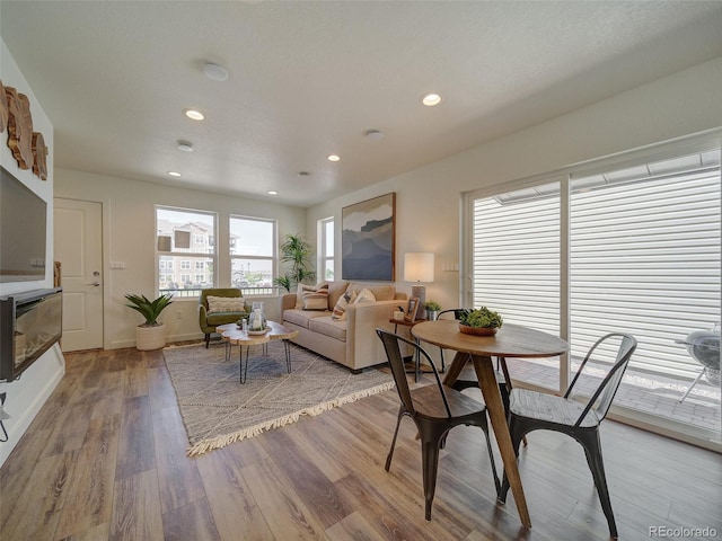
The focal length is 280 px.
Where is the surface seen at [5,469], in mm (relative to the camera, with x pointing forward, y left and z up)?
(1555, 1969, -1101)

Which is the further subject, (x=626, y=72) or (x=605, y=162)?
(x=605, y=162)

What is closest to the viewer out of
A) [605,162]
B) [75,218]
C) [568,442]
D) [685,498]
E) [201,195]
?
[685,498]

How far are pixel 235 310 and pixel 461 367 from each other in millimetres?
3591

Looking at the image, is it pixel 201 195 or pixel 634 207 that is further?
pixel 201 195

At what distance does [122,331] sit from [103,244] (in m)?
1.29

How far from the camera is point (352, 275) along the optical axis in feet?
15.3

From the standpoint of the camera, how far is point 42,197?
2.32 metres

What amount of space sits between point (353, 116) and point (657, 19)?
187 centimetres

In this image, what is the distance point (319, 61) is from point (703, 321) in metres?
3.01

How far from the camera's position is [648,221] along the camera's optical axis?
2062mm

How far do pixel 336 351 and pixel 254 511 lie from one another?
192cm

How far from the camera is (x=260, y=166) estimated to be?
3.56 metres

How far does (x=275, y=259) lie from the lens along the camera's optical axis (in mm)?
5641

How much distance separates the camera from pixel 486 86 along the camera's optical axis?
2.00 meters

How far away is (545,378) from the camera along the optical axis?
2670 millimetres

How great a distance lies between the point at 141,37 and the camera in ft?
5.29

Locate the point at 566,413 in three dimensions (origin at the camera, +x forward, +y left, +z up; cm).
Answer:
(137, -100, -70)

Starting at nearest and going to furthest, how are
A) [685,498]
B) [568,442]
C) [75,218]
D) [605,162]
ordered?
[685,498] → [568,442] → [605,162] → [75,218]

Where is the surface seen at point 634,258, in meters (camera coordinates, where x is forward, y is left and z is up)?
(2.11, -2.06, 0.09)

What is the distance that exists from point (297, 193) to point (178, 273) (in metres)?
2.36

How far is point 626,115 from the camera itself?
206cm
